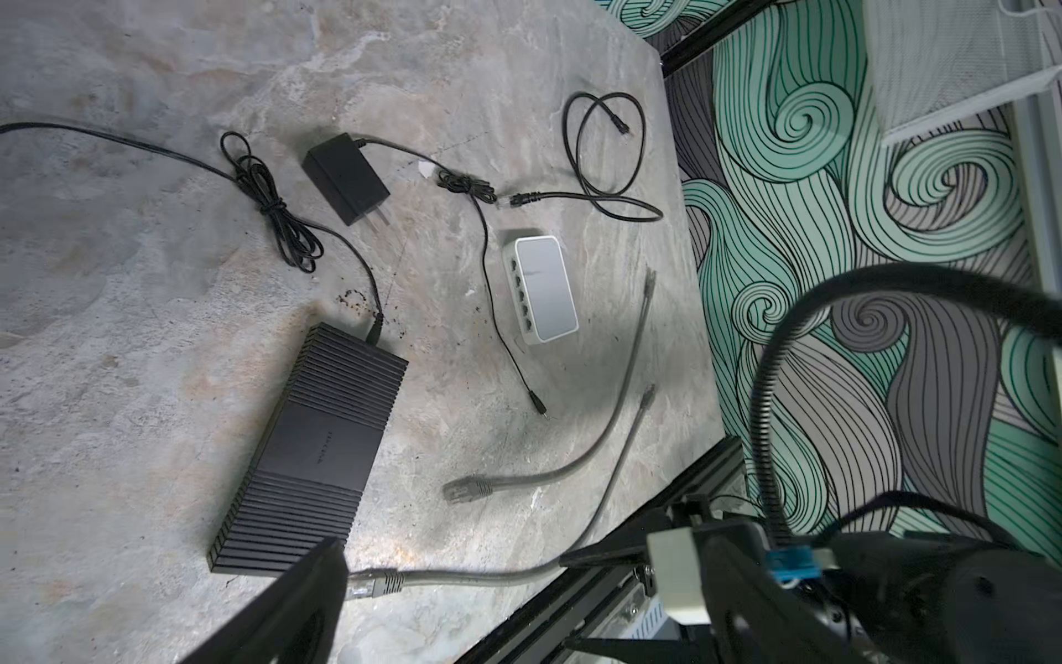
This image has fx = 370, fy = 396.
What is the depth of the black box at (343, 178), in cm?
26.2
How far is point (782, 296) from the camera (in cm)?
68.5
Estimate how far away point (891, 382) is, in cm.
59.3
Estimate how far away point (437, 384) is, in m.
0.325
